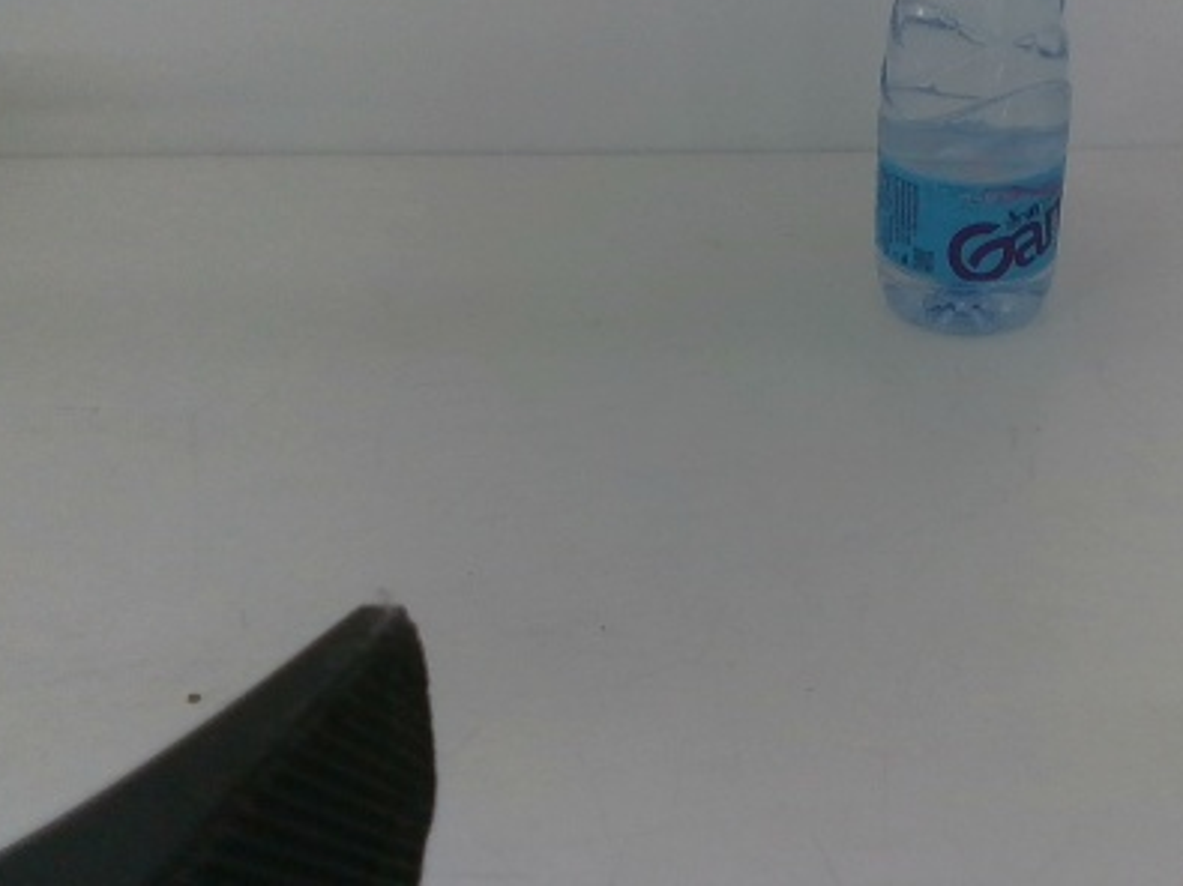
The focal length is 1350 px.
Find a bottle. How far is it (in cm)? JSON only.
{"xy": [974, 79], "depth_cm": 43.6}
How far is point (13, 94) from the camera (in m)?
0.622
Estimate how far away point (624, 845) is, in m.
0.296
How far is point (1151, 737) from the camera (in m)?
0.320
